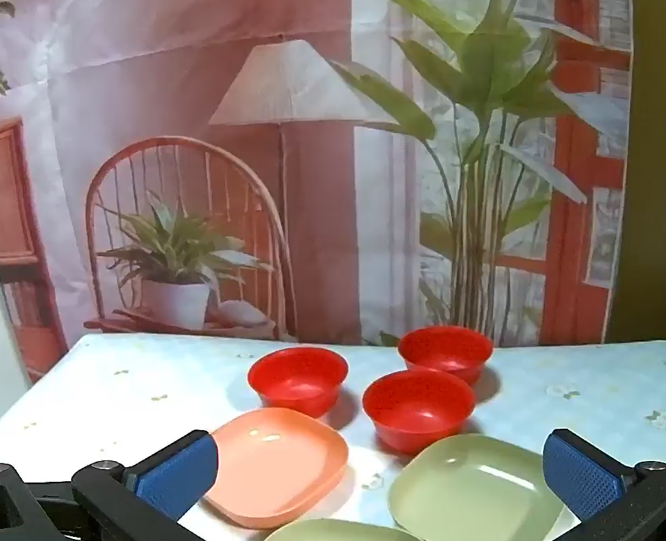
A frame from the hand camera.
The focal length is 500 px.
**how far away is the printed room backdrop seen at (269, 114) from the camera in this shot
(A) 1.14 meters
(B) 0.72 meters**
(B)

**Which has the lower depth value, the point at (240, 486) or the table seen at (606, 390)?
(A) the table seen at (606, 390)
(B) the point at (240, 486)**
(B)

**Estimate depth: the pink square plate seen at (277, 464).
(A) 0.25 meters
(B) 0.49 meters**
(B)

**what is distance of the point at (517, 30) to the camera
(A) 0.60 meters
(B) 0.39 meters**
(A)

**the point at (230, 40) or the point at (535, 13) nearer to camera
(A) the point at (535, 13)
(B) the point at (230, 40)**
(A)

